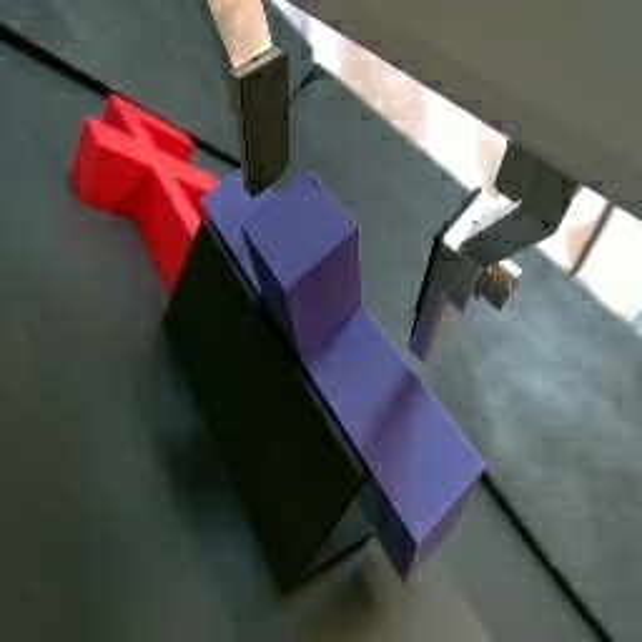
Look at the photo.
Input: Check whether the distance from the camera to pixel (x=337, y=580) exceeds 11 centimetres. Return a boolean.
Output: true
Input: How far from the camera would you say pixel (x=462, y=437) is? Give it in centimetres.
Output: I'd estimate 13.0 centimetres.
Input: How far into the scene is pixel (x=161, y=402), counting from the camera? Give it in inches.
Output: I'd say 6.6 inches.
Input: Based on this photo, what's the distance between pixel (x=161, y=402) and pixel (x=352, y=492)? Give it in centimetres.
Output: Around 8.9 centimetres.
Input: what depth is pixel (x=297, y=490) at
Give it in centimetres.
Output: Looks like 14.3 centimetres.
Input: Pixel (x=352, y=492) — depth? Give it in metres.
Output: I'd estimate 0.130 metres.
